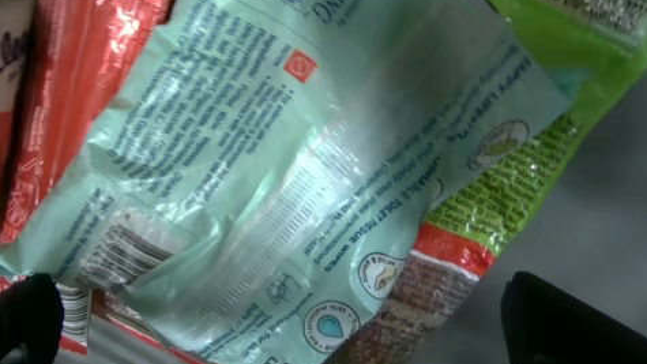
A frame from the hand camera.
Say whether I should move up or down, in my camera's view, to point at the pale blue packet at (335, 86). Answer: Up
Lateral offset, tool tip to the pale blue packet at (335, 86)? (Unit: centimeters) Round it. Say it as you would aloud. Answer: Right: one centimetre
